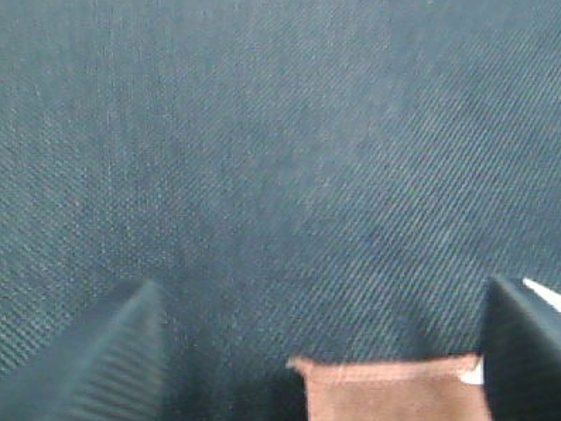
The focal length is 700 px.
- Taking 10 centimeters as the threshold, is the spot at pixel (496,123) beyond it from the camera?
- yes
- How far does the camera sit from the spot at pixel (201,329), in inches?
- Depth: 8.8 inches.
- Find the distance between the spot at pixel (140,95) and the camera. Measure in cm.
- Approximately 27.2 centimeters.
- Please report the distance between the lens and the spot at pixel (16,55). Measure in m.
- That's 0.277 meters.
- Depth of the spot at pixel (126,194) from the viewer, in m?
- Maybe 0.249 meters.
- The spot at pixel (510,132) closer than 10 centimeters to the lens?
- no
